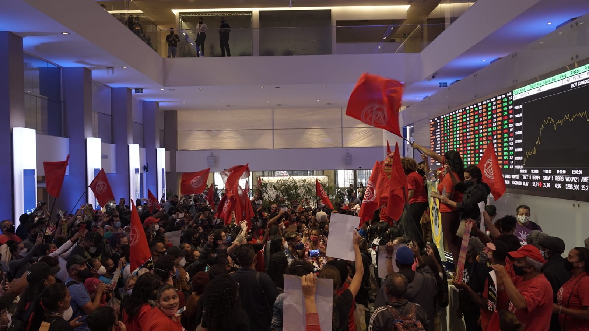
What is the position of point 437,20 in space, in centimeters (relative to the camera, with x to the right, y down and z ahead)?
(420, -428, 1550)

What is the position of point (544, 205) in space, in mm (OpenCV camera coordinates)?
(4032, 642, 8500)

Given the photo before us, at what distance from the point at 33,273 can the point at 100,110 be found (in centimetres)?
1537

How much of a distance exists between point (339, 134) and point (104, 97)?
12.0 m

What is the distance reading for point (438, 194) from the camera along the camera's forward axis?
226 inches

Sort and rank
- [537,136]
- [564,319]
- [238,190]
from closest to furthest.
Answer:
[564,319] < [537,136] < [238,190]

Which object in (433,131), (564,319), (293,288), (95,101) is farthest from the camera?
(95,101)

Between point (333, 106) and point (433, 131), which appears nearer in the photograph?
point (433, 131)

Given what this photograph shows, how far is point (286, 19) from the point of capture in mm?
22469

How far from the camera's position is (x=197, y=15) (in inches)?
848

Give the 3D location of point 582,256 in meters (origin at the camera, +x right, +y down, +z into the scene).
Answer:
(2.29, 0.73, 4.20)

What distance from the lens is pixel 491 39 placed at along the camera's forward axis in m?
11.4

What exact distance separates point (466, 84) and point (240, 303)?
9882 mm

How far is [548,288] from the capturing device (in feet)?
13.2

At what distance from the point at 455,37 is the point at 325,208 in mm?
5679

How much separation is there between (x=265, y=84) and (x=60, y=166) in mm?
10227

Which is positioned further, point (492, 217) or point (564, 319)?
point (492, 217)

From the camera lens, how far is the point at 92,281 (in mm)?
5191

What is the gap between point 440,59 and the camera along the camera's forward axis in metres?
15.1

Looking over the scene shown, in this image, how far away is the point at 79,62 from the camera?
15219 millimetres

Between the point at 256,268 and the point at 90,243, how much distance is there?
2.36 meters

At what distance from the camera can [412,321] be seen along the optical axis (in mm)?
3465

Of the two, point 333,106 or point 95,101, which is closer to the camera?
point 95,101
